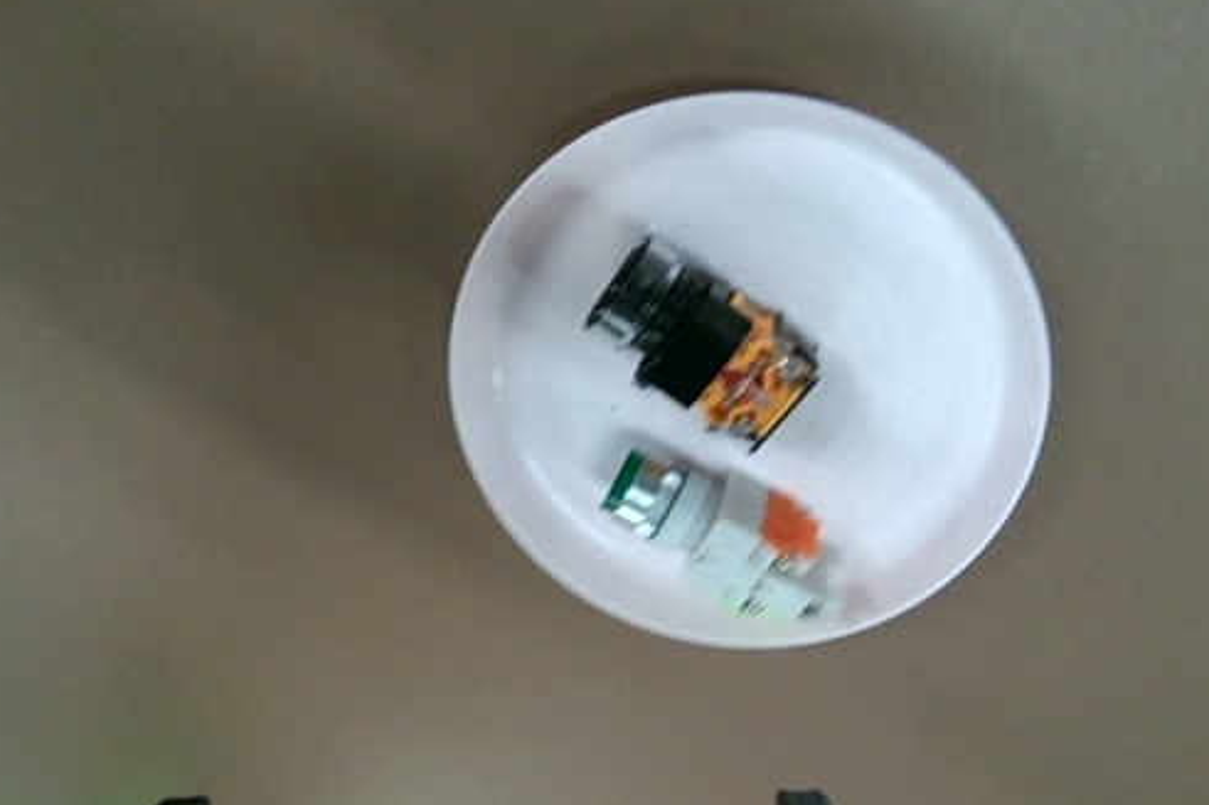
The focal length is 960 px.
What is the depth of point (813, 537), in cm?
31.4
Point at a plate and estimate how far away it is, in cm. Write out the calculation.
Position in the image: (816, 208)
Endpoints: (449, 369), (1050, 369)
Size in the image = 1050 − 449 = 601 px
True size ≈ 18.6 cm
Depth = focal length × true size / size in the image = 960 × 18.6 / 601 = 29.7 cm
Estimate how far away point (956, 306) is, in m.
0.280
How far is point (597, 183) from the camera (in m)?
0.290
